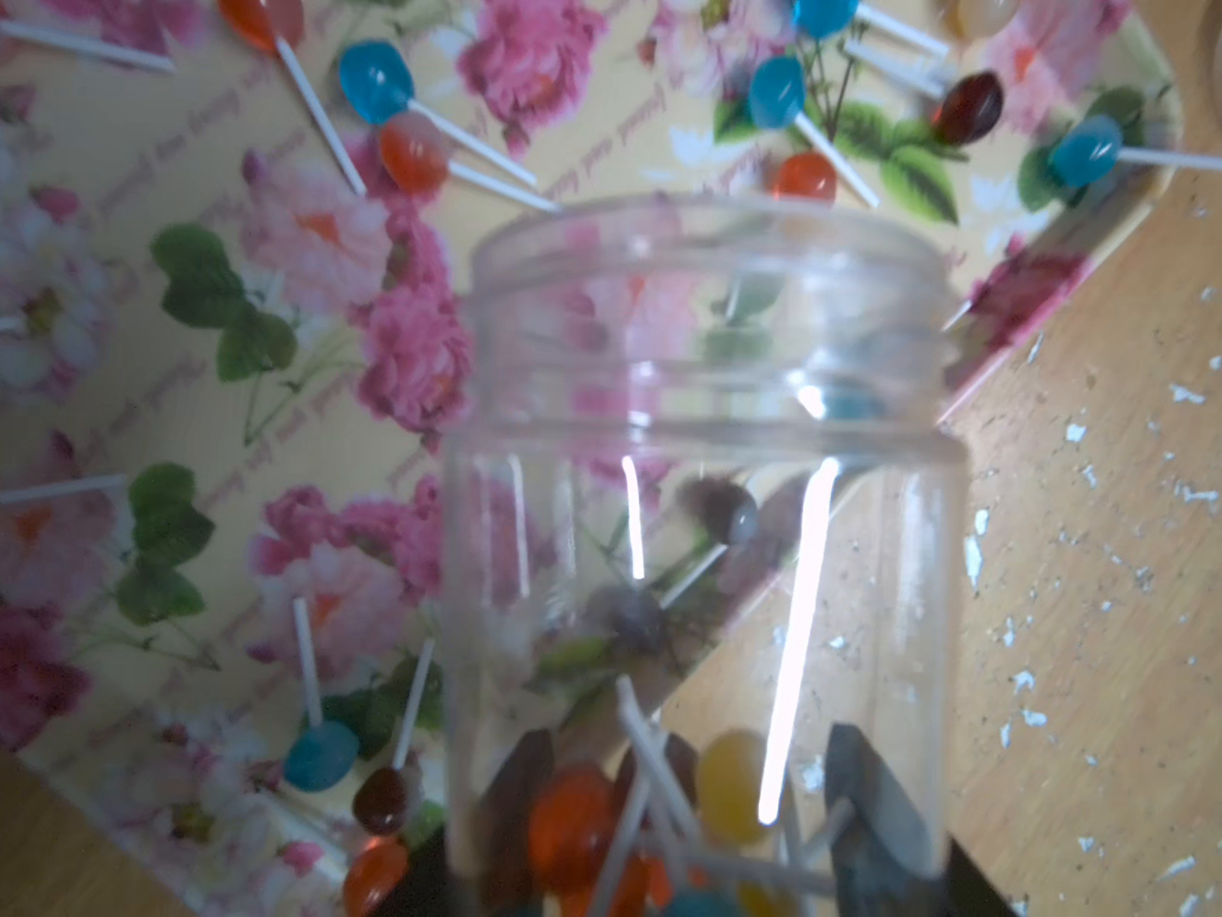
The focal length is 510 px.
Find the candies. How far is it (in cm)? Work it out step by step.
Pixel: (374, 80)
Endpoints: (346, 97), (404, 63)
Size in the image = √((404 - 346)² + (97 - 63)²) = 67 px
True size ≈ 1.4 cm
Distance from the camera = focal length × true size / size in the image = 510 × 1.4 / 67 = 10.7 cm
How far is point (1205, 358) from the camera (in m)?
0.153
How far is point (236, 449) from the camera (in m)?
0.118
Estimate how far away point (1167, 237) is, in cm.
14.8
